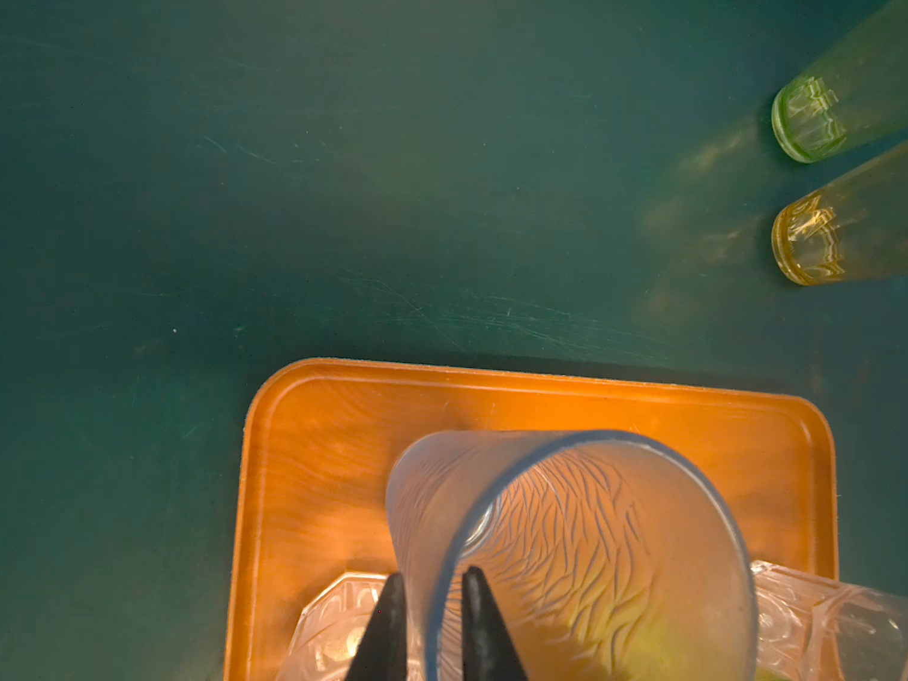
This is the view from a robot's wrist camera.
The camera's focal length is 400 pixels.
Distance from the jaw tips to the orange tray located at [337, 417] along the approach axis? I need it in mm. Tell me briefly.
115 mm along the approach axis.
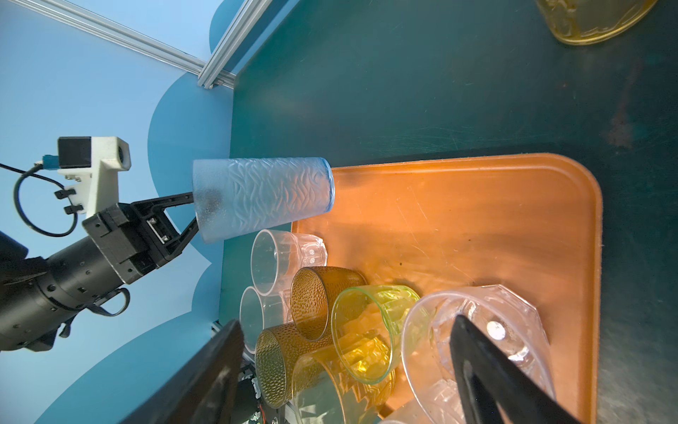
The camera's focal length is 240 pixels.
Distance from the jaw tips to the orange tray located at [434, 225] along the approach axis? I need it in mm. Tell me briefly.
149 mm along the approach axis.
